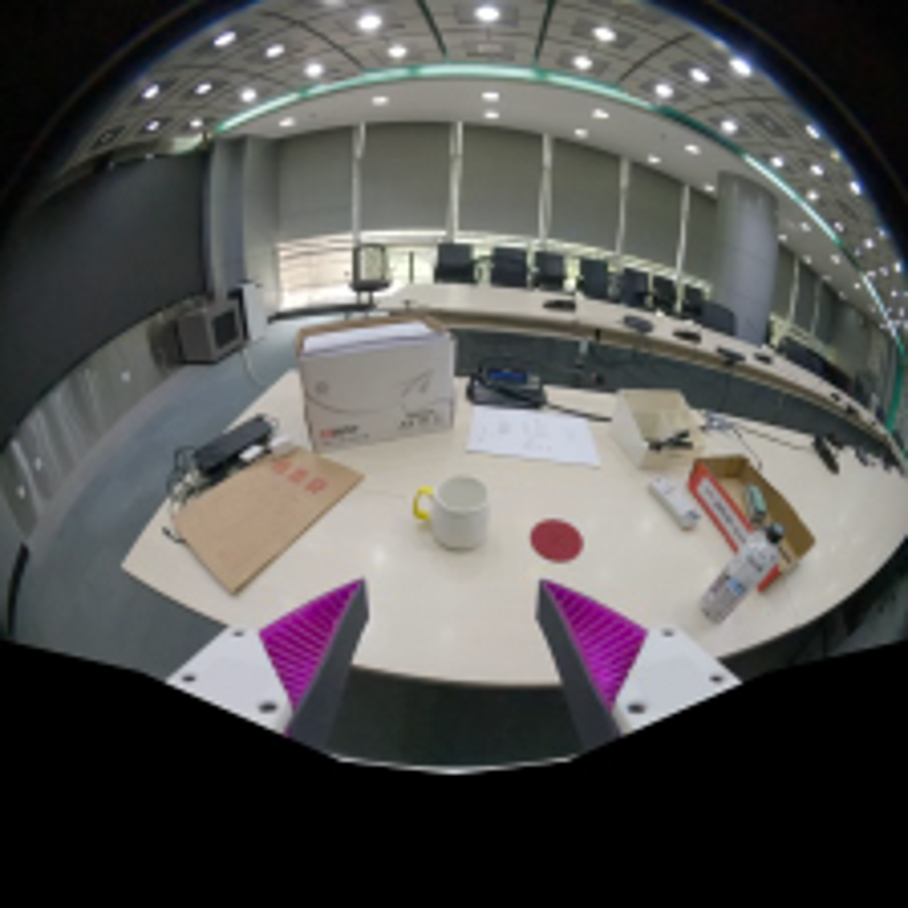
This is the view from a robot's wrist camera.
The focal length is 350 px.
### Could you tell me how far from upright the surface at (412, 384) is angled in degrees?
2°

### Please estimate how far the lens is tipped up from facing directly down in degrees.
54°

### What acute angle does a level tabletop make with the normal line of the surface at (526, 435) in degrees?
89°

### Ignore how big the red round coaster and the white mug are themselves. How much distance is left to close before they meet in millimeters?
84 mm

